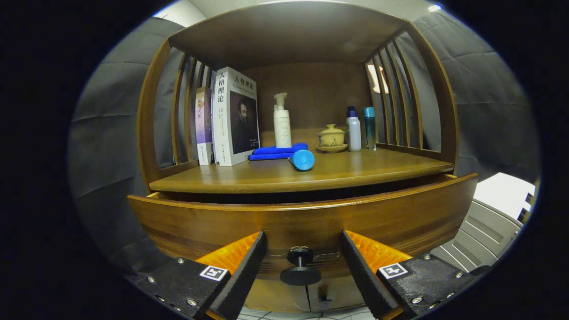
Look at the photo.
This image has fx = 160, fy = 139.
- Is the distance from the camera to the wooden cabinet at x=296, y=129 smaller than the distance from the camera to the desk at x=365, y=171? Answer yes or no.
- No.
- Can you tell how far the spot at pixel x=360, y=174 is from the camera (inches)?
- About 7.2 in.
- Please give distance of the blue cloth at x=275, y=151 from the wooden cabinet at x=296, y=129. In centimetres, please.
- About 16.9 cm.
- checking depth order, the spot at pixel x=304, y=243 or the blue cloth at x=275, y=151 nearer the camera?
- The spot at pixel x=304, y=243.
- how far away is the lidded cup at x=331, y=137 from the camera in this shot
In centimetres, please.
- About 38.9 cm.
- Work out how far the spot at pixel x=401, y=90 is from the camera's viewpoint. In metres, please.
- About 0.275 m.
